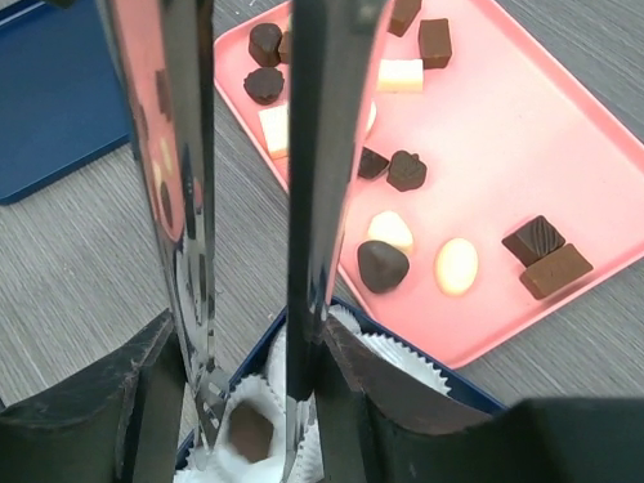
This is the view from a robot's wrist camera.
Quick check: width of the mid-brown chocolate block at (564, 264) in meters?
0.021 metres
